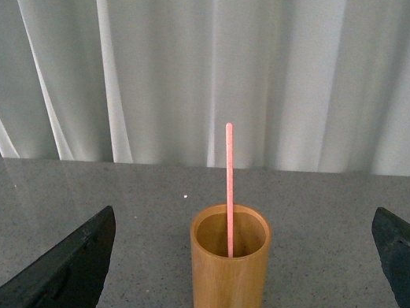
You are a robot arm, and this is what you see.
Find the distance between point (157, 72) and the holder seen at (229, 283). Use centimeters.
39.2
What's the depth of the holder seen at (229, 283) in this frame? Use centimeters.
30.2
What's the distance between point (121, 199) and point (186, 5)? Use centimeters.
35.0
